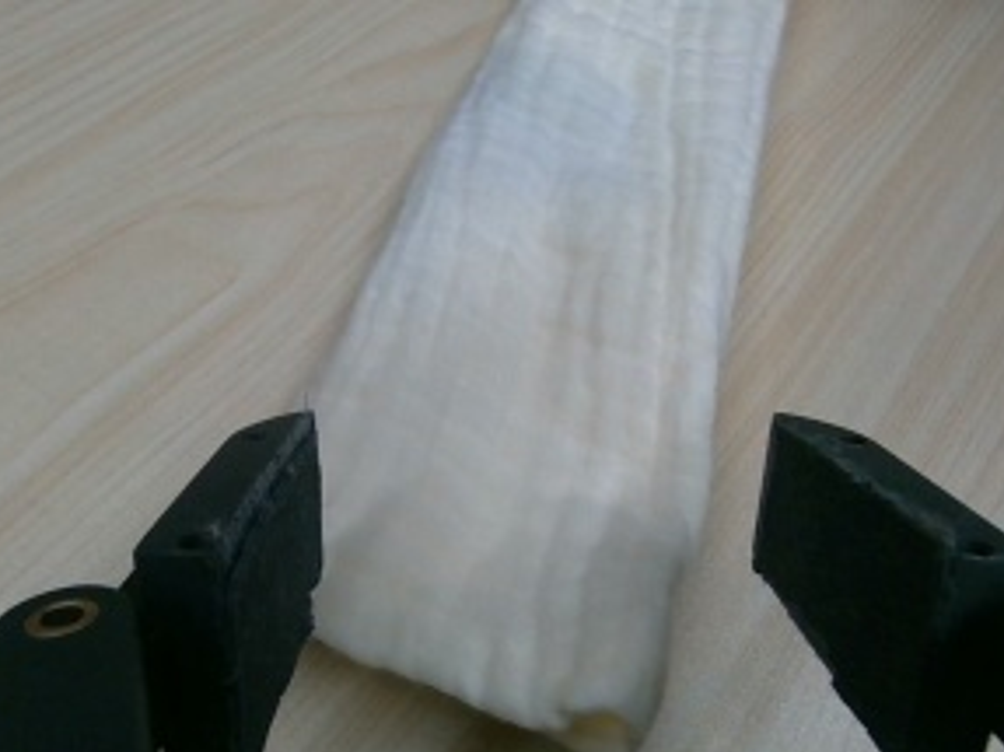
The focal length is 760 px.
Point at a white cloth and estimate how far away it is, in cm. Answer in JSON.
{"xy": [515, 393], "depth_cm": 15.2}
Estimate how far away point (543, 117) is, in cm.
19.2
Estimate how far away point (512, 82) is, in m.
0.20
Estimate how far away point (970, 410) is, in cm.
15.8
